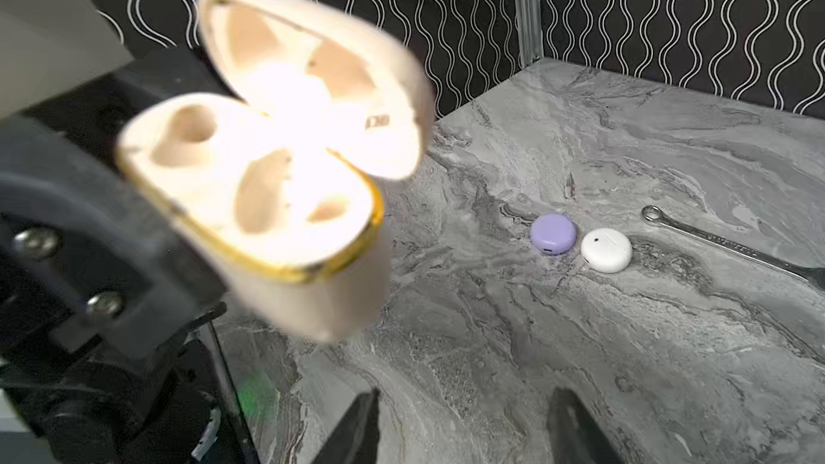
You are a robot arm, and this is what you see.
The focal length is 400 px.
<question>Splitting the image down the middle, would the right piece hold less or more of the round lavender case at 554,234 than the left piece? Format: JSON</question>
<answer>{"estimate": "more"}</answer>
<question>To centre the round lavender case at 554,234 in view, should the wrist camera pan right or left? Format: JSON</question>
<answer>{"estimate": "right"}</answer>
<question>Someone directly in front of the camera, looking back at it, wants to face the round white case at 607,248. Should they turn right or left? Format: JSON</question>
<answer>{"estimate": "left"}</answer>
